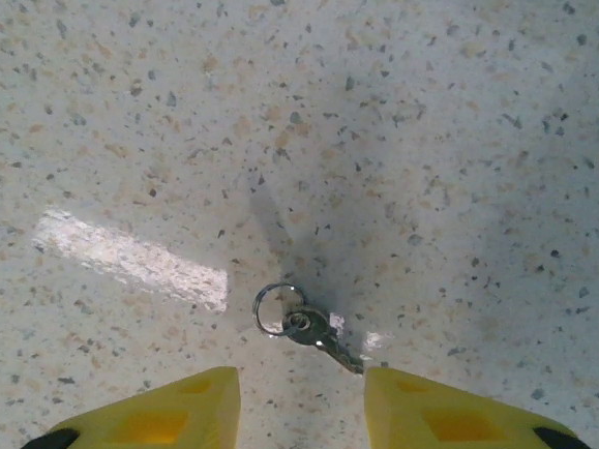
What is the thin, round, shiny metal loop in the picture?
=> It is a key ring.
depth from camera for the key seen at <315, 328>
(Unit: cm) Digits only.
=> 11.6
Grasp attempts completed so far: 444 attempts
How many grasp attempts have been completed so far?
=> So far, 444 grasp attempts have been completed.
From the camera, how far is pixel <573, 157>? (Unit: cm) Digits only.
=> 10.3
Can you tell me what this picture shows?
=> A single key on a metal ring lies on a pale speckled surface, with the yellow fingers of a gripper at the bottom edge.
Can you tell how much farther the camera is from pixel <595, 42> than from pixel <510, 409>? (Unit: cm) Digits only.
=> 2.8
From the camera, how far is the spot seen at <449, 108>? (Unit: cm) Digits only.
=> 10.2
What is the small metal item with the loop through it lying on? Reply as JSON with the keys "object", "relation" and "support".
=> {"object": "key on a ring", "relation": "on", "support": "speckled surface"}
